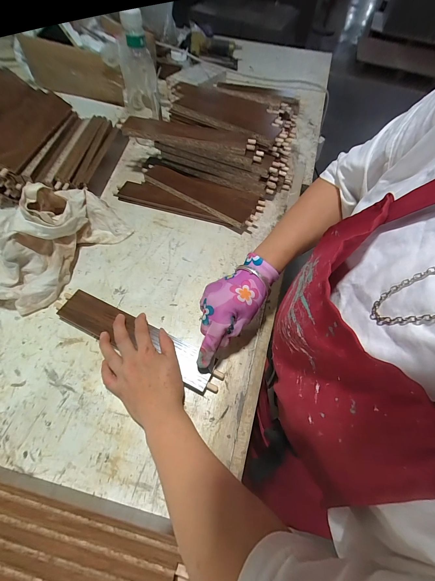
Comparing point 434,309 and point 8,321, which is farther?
point 8,321

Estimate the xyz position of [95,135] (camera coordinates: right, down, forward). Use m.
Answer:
(-0.301, -0.382, 0.604)

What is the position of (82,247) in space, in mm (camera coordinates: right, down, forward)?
(-258, -81, 469)

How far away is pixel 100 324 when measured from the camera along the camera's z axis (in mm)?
377

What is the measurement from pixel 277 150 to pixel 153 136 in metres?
0.271

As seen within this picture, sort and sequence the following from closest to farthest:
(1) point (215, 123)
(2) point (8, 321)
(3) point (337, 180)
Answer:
(3) point (337, 180), (2) point (8, 321), (1) point (215, 123)

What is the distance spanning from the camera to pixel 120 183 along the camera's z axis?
574 millimetres

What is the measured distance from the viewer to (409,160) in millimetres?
210

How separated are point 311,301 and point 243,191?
44.2 cm

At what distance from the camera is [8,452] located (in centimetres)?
30.2

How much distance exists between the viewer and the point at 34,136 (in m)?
0.506

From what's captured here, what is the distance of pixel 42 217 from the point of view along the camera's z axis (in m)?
0.388

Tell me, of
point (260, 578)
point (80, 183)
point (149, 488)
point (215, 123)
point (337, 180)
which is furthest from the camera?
point (215, 123)

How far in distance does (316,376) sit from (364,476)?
70 mm

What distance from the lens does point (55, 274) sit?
0.399 metres

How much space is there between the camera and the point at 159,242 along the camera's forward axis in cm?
49.0

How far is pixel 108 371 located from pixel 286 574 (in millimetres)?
276

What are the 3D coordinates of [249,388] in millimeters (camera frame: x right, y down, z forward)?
(47, 143, 359)

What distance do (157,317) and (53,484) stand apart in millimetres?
237

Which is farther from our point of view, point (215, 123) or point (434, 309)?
point (215, 123)

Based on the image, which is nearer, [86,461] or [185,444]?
[185,444]

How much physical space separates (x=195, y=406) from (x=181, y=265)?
0.246m

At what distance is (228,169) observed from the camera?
544mm
